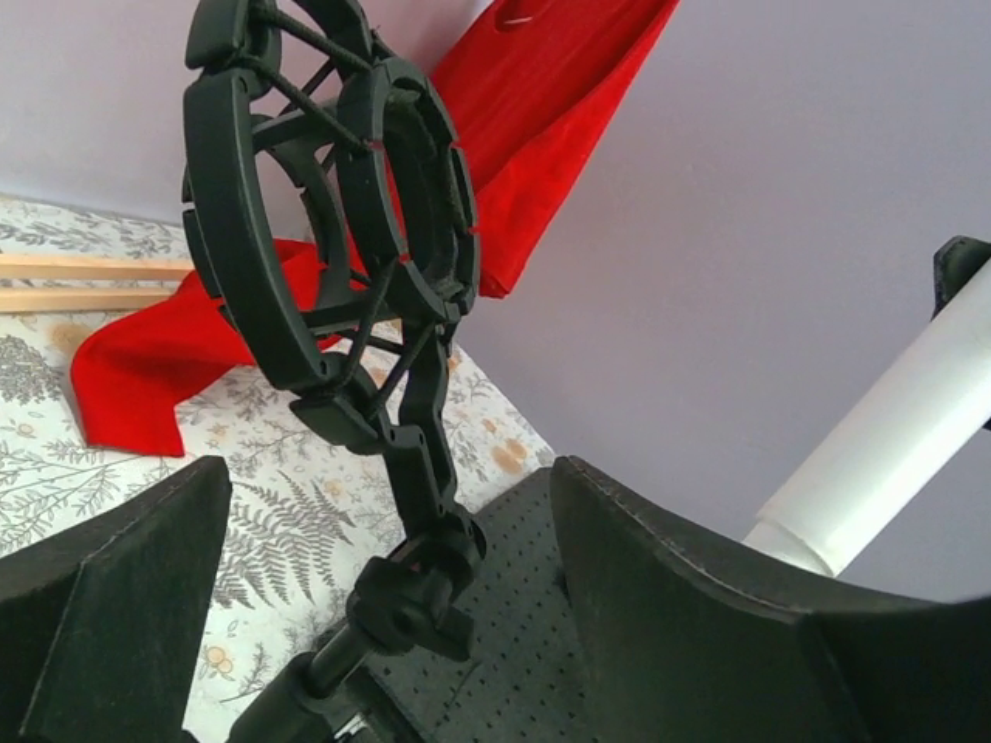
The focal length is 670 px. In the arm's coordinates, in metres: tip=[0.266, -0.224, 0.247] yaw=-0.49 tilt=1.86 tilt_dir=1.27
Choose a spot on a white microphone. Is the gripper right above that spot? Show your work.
White microphone: pixel (985, 344)
Spot straight below the gripper: (392, 462)
Offset right in the picture ~ 0.177 m
Offset up in the picture ~ 0.081 m
Picture right, in the arm's axes = (cos(yaw), sin(yaw)) = (cos(-0.49), sin(-0.49)) = (0.882, -0.471)
Picture up, in the arm's axes = (-sin(yaw), cos(yaw)) = (0.471, 0.882)
Move = offset right * picture right + offset up * picture up = 0.177 * (0.882, -0.471) + 0.081 * (0.471, 0.882) = (0.194, -0.012) m
Target = tip + move = (0.266, -0.224) + (0.194, -0.012) = (0.460, -0.236) m
Length of the move = sqrt(0.194**2 + (-0.012)**2) = 0.194 m
Lined up (within 0.02 m)? 0.194 >= 0.02, so no
